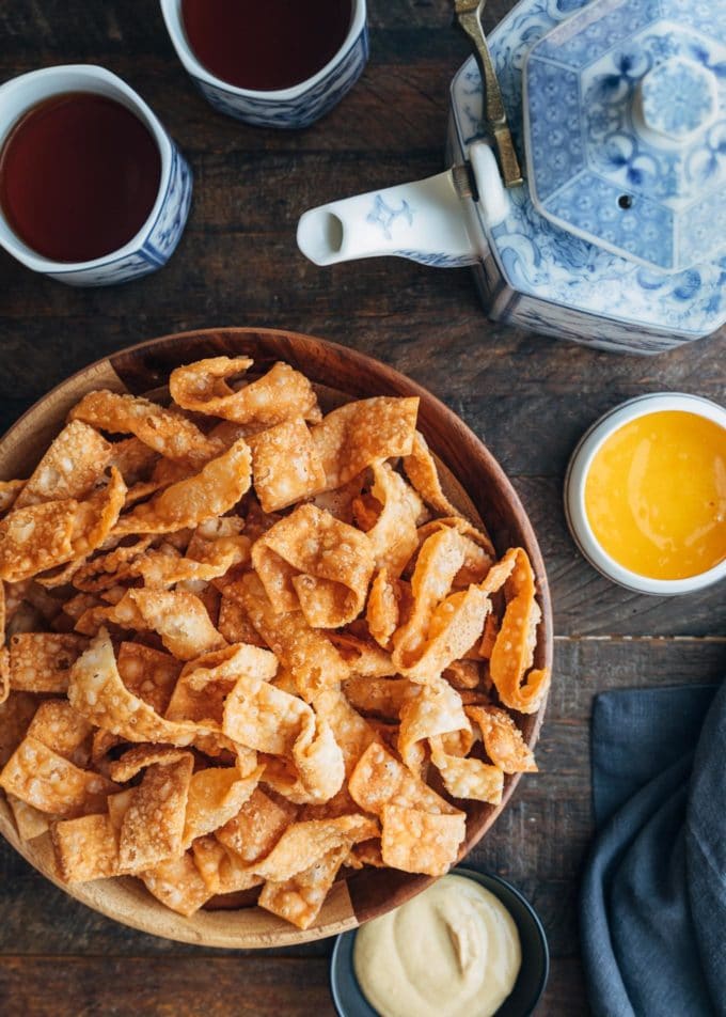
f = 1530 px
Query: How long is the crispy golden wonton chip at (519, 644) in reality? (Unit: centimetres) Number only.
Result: 6.0
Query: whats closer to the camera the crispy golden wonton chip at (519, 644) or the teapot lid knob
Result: teapot lid knob
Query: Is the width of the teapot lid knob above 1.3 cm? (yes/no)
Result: yes
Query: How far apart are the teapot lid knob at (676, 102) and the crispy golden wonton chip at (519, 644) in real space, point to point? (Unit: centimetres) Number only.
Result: 19.9
